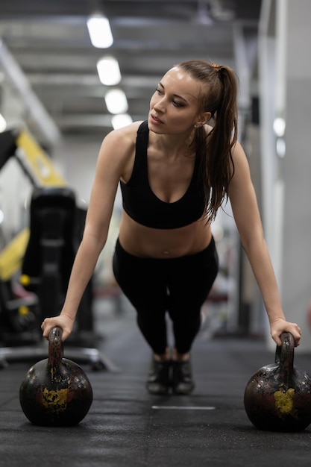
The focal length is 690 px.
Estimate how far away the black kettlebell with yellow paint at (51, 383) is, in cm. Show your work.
Opposite edges: (55, 327), (55, 426)
Real span ≈ 25.8 cm
Span in the image = 426 − 327 = 99 px
Depth = focal length × real span / span in the image = 690 × 25.8 / 99 = 179.8 cm
